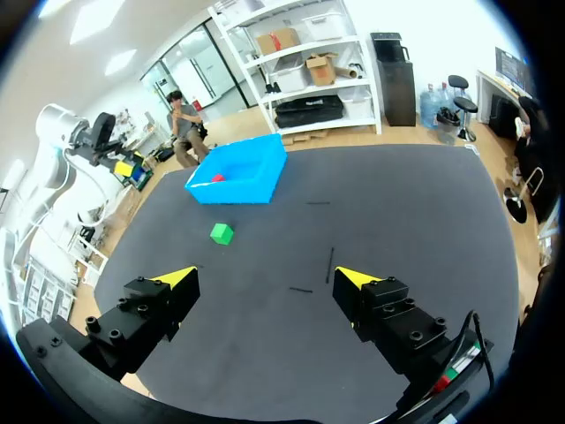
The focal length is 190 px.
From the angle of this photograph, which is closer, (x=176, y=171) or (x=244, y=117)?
(x=176, y=171)

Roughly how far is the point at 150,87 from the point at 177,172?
4.458 meters

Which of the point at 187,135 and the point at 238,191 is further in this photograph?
the point at 187,135

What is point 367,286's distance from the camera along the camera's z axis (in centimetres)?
7.2

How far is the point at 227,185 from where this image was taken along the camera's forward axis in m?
0.379

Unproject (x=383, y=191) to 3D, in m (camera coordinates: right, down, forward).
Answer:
(0.204, -0.027, 0.300)

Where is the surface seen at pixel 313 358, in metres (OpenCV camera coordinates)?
(0.053, 0.195, 0.176)

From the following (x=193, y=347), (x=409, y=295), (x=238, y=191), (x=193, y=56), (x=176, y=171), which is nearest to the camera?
(x=409, y=295)

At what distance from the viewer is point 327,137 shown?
5.740 ft

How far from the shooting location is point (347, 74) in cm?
124.5

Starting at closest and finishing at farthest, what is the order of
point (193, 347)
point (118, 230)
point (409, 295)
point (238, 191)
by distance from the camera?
point (409, 295), point (193, 347), point (238, 191), point (118, 230)

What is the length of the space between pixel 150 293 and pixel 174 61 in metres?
4.644

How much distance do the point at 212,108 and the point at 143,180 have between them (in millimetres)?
2188

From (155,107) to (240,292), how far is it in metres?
5.030

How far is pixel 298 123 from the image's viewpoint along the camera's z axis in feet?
5.861

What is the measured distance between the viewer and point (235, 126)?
9.730 feet

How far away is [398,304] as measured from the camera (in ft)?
0.202

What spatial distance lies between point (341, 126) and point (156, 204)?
1.867m

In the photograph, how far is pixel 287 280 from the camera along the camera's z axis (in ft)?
0.880

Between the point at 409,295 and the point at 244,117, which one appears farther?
the point at 244,117

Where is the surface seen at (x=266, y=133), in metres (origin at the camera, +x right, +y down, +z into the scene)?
(-0.079, -0.929, 2.296)

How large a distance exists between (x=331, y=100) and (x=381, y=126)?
1.927 feet

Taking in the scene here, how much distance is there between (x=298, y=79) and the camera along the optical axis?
4.385 ft
